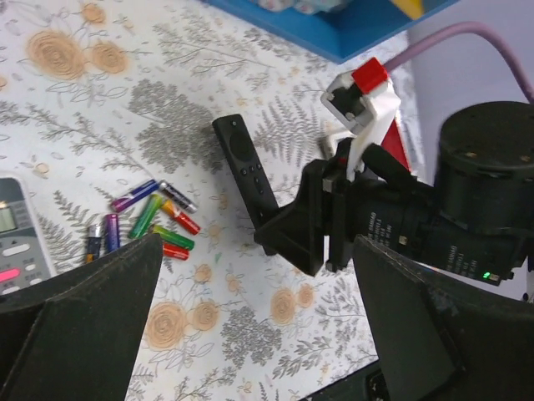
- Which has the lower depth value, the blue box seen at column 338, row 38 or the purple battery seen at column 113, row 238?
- the purple battery
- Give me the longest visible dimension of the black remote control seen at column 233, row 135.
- 10.7 cm
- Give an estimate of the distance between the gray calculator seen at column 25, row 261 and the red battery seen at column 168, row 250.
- 10.6 cm
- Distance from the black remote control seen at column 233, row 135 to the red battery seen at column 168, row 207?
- 9.6 cm
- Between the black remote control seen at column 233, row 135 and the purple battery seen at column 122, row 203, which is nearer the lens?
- the purple battery
